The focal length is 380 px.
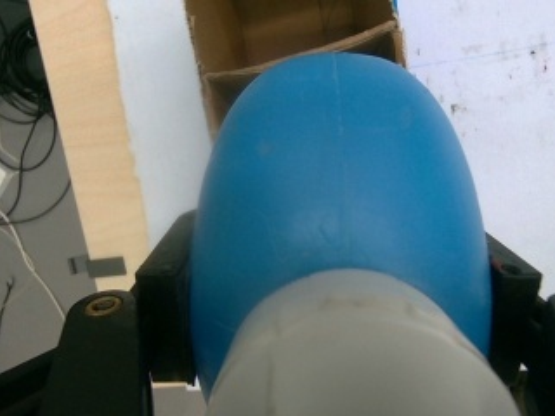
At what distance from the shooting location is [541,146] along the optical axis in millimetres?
325

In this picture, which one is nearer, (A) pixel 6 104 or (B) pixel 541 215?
(B) pixel 541 215

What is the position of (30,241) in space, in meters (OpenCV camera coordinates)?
(-0.759, 0.104, 1.160)

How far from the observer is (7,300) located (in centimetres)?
120.9

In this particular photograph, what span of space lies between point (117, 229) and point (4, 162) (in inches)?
38.24

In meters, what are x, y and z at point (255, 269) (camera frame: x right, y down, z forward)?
(-0.004, 0.011, 0.069)

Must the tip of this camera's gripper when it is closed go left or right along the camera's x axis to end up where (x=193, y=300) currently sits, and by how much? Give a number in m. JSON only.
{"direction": "left", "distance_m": 0.029}

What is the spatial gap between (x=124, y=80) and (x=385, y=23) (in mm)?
282

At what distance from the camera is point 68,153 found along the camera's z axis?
1.321 ft

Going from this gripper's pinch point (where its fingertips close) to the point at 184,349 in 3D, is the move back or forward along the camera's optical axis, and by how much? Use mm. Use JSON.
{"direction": "back", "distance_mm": 36}

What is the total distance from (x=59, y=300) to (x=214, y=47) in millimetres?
1220

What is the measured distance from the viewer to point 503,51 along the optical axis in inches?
12.45

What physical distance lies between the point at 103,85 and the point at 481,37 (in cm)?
35.6

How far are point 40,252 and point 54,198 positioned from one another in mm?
182

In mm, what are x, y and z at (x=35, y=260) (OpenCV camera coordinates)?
(-749, 164, 1169)

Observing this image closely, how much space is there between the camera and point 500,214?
1.110ft

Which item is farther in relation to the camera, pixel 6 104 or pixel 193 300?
pixel 6 104

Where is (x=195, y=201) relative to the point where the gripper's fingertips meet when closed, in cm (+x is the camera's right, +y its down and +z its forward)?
(-9.3, -1.4, 26.3)

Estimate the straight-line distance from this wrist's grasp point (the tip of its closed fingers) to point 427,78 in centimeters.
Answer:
27.4

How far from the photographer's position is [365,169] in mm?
70

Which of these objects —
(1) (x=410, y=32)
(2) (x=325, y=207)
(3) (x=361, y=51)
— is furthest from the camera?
(1) (x=410, y=32)

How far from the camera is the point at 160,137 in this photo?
14.63 inches

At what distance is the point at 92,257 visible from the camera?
1.382ft

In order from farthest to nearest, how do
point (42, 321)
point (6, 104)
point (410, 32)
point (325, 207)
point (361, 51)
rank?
point (42, 321)
point (6, 104)
point (410, 32)
point (361, 51)
point (325, 207)

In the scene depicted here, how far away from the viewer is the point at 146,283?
7.5 centimetres

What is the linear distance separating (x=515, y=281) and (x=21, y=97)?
129.9cm
